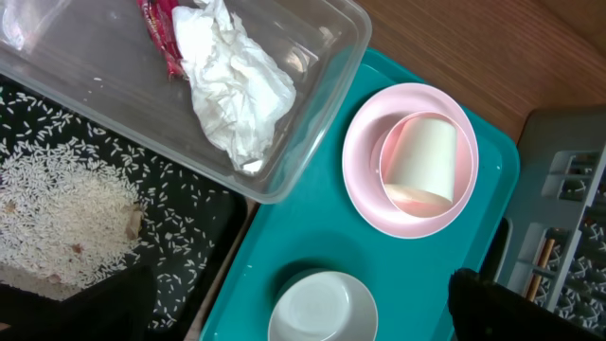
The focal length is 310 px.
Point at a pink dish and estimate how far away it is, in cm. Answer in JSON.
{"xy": [407, 98], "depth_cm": 37.7}
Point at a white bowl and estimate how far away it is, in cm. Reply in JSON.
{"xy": [325, 311], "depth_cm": 36.8}
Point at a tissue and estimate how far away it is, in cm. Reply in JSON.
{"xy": [242, 89], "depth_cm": 29.6}
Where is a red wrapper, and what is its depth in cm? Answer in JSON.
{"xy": [163, 34], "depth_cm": 27.8}
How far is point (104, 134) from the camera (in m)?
0.30
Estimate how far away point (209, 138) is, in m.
0.30
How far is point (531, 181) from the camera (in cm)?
40.8
